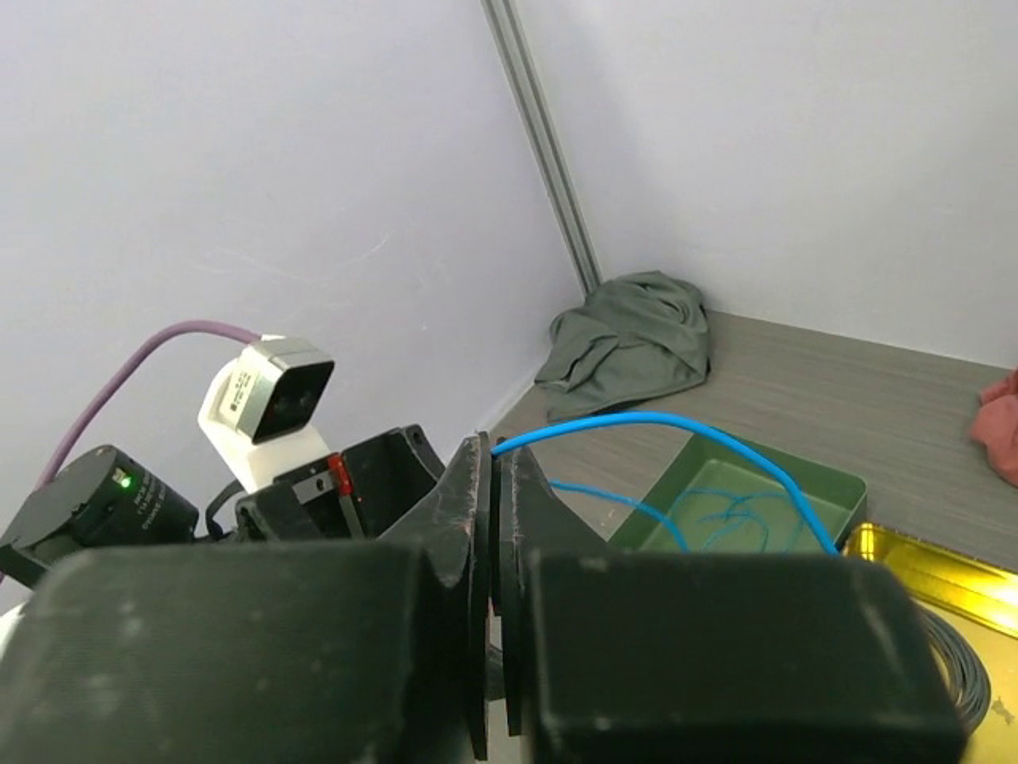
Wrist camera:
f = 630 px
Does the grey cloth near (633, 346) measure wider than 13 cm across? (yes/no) yes
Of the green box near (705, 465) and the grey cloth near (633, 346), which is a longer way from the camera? the grey cloth
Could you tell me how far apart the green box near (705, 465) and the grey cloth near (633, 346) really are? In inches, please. about 8.2 in
